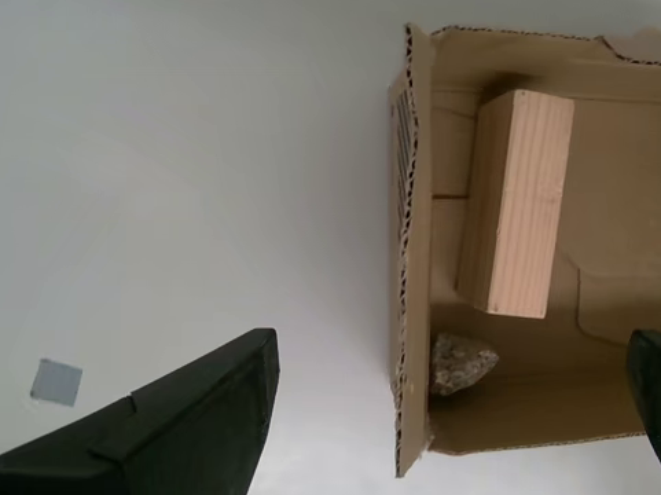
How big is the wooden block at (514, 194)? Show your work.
Actual size ≈ 12.2 cm
Edge pixels: (498, 312), (529, 92)
Size in pixels = √((529 - 498)² + (312 - 92)²) = 222 px
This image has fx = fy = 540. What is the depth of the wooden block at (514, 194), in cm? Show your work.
Depth = focal length × actual size / size in pixels = 540 × 12.2 / 222 = 29.7 cm
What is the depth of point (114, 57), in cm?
31.4
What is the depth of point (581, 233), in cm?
37.7
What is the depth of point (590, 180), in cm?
37.6
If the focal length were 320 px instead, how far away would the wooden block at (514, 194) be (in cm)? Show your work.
Depth = focal length × actual size / size in pixels = 320 × 12.2 / 222 = 17.6 cm
